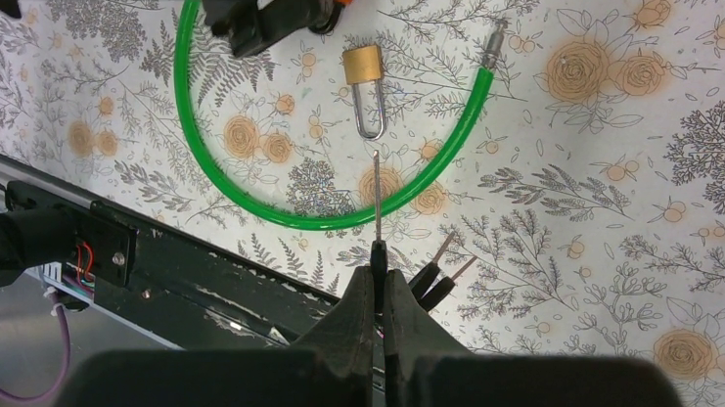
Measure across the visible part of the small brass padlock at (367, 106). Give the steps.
Real size ≈ 7.2 cm
Endpoints: (360, 48), (372, 139)
Size in the image = √((372 − 360)² + (139 − 48)²) = 92 px
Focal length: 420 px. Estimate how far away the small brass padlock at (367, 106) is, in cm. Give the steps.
Depth = focal length × real size ÷ size in the image = 420 × 7.2 ÷ 92 = 32.9 cm
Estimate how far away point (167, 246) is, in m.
0.451
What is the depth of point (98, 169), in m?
0.467
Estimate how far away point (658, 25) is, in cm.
27.8
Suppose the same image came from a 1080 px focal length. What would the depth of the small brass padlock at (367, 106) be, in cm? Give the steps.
Depth = focal length × real size ÷ size in the image = 1080 × 7.2 ÷ 92 = 84.5 cm
